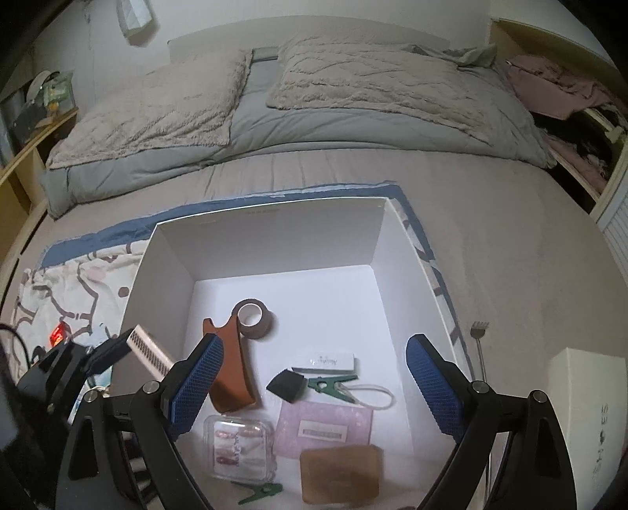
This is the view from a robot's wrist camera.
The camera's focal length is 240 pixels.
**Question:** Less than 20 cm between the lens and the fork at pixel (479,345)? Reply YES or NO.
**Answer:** NO

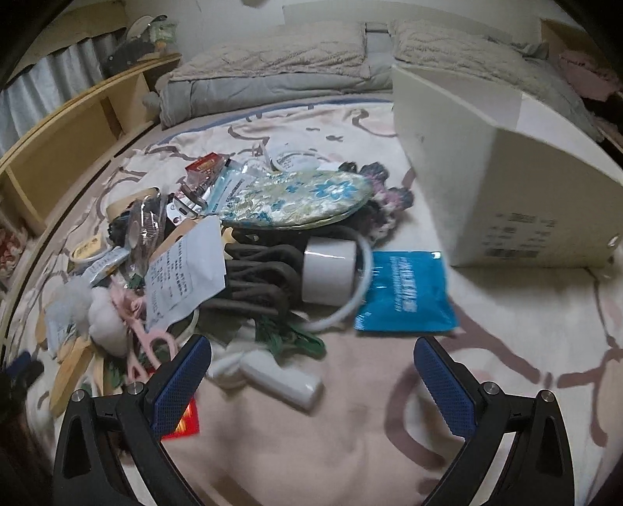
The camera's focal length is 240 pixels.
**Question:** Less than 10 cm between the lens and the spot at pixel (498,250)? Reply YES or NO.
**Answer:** NO

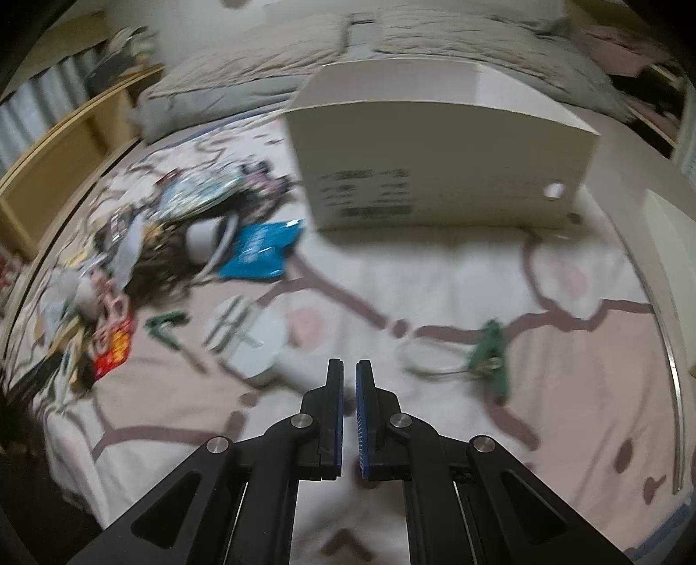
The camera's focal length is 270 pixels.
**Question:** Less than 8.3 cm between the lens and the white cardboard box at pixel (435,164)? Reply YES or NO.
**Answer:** NO

